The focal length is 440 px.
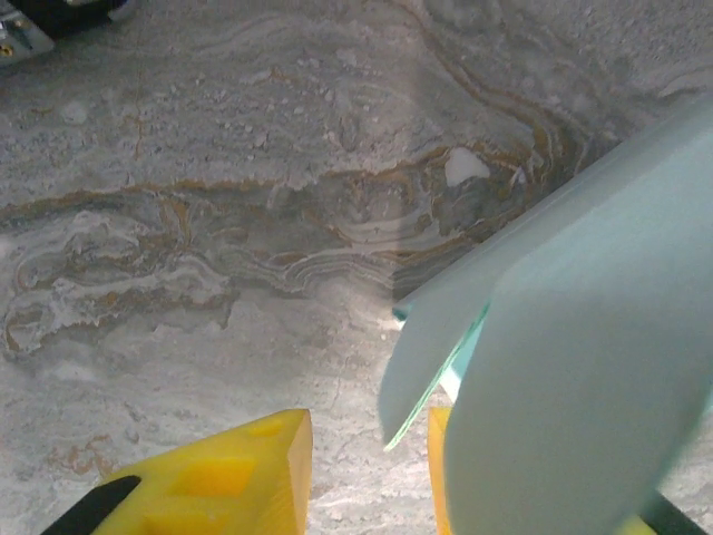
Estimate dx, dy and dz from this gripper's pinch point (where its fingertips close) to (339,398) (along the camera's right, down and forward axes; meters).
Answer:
(-0.012, 0.025, 0.110)

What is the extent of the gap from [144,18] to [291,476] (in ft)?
0.699

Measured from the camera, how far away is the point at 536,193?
0.213 meters

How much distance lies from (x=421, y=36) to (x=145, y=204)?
152 mm

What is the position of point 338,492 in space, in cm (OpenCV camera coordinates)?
(-1.1, 10.4, 20.2)

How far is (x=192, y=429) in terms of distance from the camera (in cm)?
19.7

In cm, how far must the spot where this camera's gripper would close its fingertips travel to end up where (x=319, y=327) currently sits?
11.2

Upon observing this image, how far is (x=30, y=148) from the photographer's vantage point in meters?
0.192

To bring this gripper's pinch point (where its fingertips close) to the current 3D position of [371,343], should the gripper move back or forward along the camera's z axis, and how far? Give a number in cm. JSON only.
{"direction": "forward", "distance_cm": 11.2}

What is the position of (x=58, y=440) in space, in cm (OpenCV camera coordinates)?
(-13.4, 7.6, 19.1)

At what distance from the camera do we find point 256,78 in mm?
202

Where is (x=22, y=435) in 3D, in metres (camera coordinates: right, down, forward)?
(-0.149, 0.073, 0.190)

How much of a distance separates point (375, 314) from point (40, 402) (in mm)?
154

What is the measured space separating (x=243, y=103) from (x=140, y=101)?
0.046 m

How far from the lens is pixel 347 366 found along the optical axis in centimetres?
20.3

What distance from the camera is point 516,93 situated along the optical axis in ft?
0.697

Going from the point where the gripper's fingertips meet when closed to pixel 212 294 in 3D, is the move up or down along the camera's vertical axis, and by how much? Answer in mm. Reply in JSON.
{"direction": "up", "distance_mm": 23}

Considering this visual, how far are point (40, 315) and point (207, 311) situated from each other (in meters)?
0.073

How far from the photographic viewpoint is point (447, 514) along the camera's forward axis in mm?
74

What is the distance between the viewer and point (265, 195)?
20.1 centimetres

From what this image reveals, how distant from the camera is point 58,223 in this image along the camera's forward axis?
193mm

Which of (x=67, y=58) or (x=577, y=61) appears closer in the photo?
(x=67, y=58)

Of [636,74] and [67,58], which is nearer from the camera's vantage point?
[67,58]

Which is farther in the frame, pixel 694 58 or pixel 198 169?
pixel 694 58

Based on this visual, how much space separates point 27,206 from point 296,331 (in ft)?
0.432
